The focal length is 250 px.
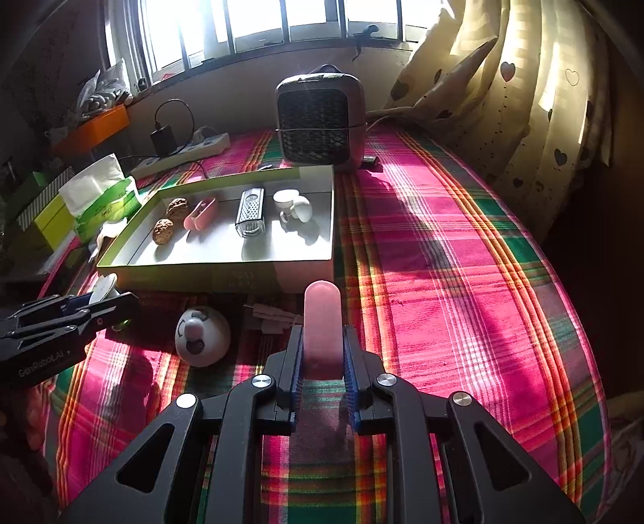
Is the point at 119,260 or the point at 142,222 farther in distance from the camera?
the point at 142,222

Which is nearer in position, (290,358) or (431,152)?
(290,358)

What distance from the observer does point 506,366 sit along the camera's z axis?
4.89 inches

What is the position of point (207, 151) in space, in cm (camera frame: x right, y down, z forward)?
(-23.0, -24.2, 42.8)

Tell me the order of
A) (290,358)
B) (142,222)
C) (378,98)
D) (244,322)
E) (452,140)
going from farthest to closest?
(452,140) > (378,98) > (142,222) > (244,322) > (290,358)

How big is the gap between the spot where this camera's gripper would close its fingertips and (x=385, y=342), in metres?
0.049

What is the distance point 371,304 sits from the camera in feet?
0.567

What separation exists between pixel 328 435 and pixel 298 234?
169 millimetres

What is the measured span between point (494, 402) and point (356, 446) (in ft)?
0.295

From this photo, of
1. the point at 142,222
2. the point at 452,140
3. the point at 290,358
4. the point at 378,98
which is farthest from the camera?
the point at 452,140

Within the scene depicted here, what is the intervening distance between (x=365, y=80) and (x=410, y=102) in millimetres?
132

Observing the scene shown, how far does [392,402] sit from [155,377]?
0.167m

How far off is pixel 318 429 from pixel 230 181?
0.873 feet

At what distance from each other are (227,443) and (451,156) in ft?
1.490

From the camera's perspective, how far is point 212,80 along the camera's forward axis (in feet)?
1.469

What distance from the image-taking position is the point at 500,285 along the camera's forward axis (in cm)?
16.9

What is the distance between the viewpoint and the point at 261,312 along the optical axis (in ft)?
0.528

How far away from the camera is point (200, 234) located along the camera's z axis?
0.807 ft

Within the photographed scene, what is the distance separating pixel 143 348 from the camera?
159mm

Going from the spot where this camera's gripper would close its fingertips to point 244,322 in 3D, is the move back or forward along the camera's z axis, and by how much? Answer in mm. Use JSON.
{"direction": "forward", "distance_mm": 42}

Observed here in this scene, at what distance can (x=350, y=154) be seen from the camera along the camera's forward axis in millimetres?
276

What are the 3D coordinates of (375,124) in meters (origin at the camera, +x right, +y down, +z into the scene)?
(0.122, -0.321, 0.468)

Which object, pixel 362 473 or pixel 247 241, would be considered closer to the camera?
pixel 362 473

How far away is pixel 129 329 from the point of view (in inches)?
6.79

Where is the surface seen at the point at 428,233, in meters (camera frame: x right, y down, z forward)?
(0.103, -0.035, 0.217)

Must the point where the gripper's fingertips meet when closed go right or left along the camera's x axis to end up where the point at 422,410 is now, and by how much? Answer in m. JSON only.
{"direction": "right", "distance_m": 0.030}

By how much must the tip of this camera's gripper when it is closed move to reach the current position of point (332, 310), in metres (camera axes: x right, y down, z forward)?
(0.005, -0.018, -0.017)
